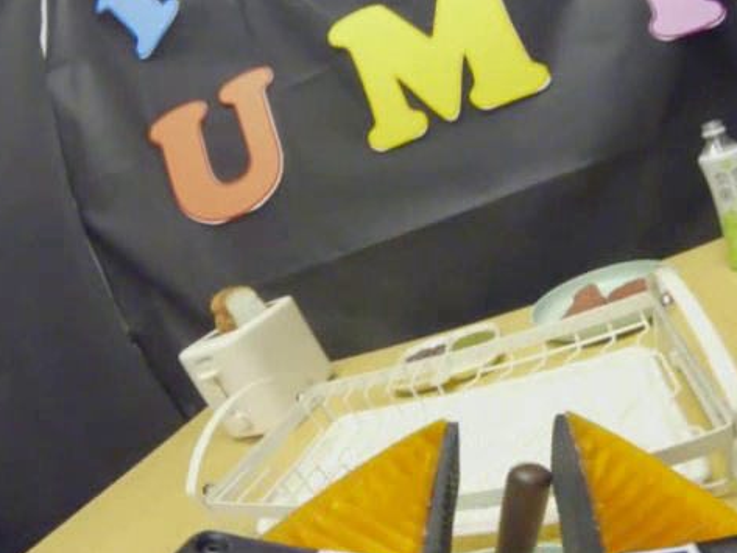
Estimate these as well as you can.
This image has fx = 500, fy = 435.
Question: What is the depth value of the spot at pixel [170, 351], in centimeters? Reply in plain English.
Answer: From where the picture was taken, the spot at pixel [170, 351] is about 110.6 centimeters away.

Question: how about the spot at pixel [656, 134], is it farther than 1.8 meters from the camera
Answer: No

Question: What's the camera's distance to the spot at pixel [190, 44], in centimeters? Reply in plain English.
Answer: The z-distance from the camera to the spot at pixel [190, 44] is 94.0 centimeters.

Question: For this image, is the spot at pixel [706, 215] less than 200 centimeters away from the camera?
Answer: Yes

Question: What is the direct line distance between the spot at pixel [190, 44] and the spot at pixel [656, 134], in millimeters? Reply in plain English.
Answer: Straight-line distance, the spot at pixel [190, 44] to the spot at pixel [656, 134]: 981 millimeters.

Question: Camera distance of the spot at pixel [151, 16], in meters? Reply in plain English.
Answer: The depth of the spot at pixel [151, 16] is 0.938 meters.

